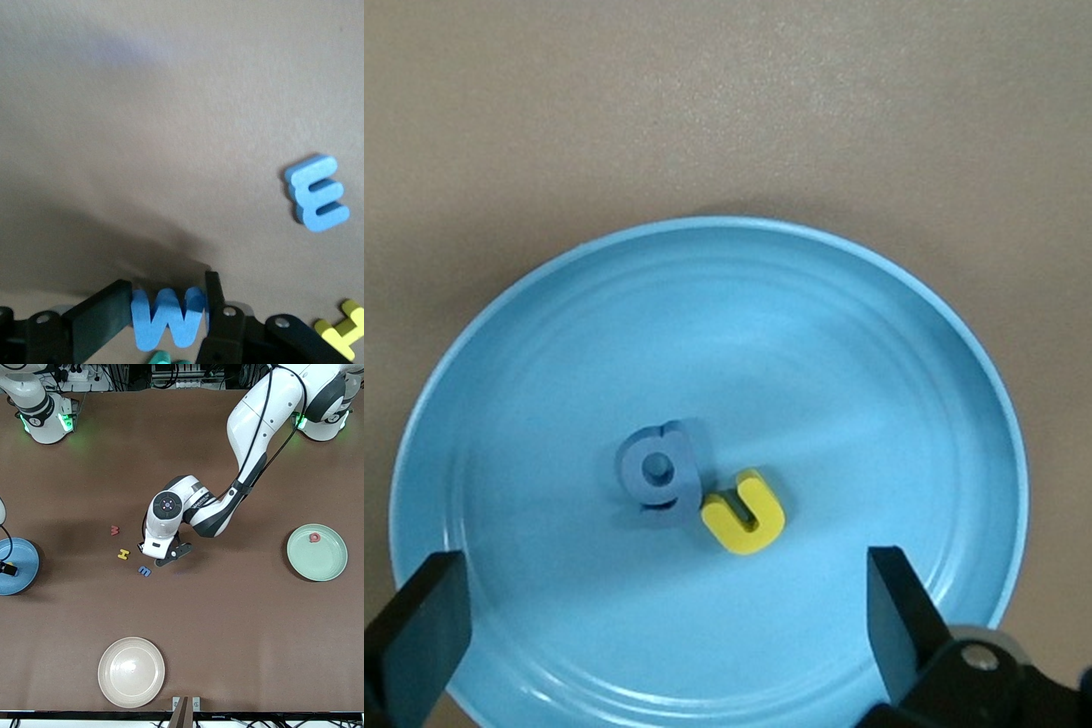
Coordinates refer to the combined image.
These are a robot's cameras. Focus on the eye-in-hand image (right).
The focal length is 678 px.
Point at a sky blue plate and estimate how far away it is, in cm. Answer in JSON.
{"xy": [902, 364], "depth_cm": 21.8}
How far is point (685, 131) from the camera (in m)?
0.21
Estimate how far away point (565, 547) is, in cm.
22.5
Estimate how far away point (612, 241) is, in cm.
18.8
